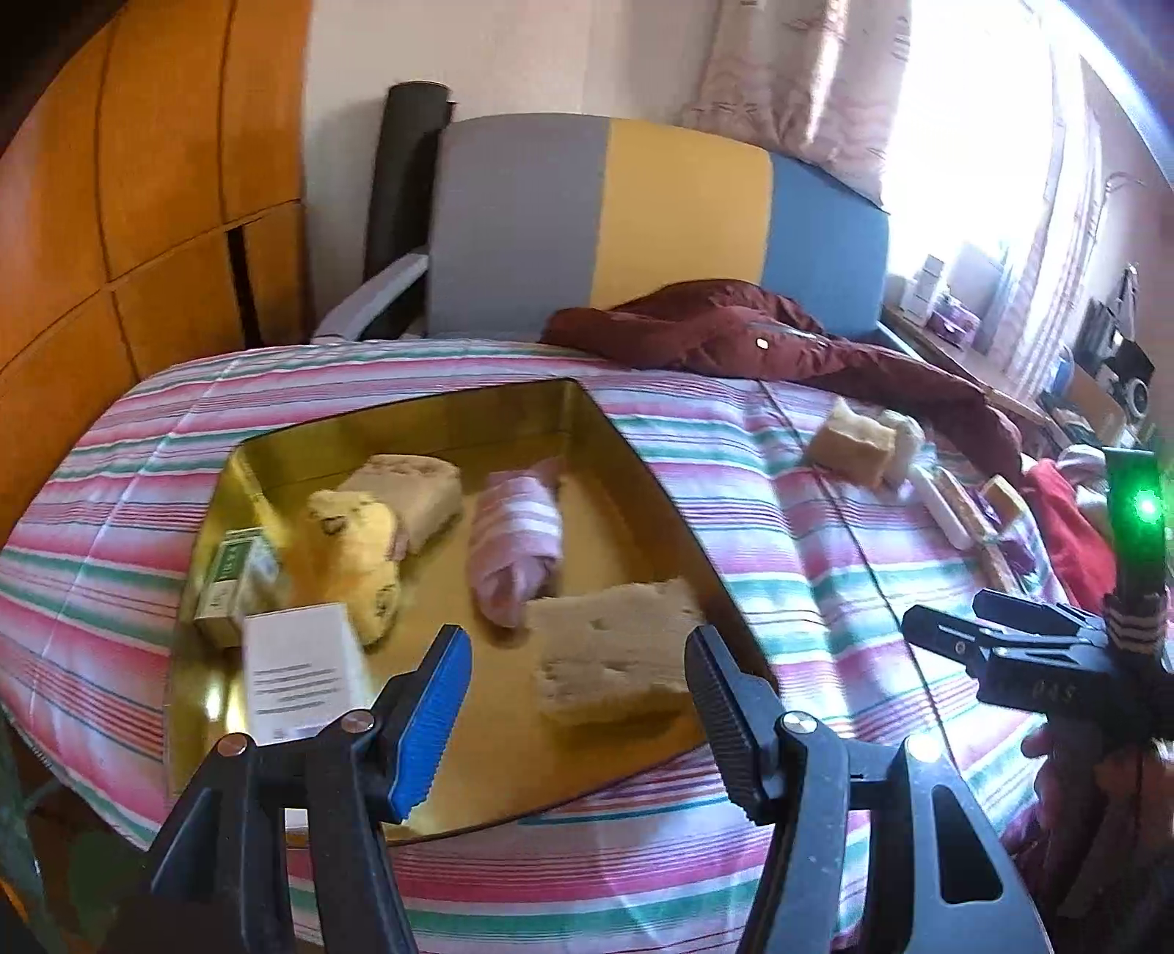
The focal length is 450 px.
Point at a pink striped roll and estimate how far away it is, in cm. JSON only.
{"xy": [517, 547], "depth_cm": 23.3}
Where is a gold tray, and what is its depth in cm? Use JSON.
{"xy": [652, 505], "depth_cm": 26.4}
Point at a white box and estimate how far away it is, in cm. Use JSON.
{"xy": [301, 668], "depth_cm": 15.2}
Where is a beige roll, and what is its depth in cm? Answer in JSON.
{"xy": [412, 487], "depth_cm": 26.2}
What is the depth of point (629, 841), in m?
0.164
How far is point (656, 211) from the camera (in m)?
0.805
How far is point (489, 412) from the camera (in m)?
0.334
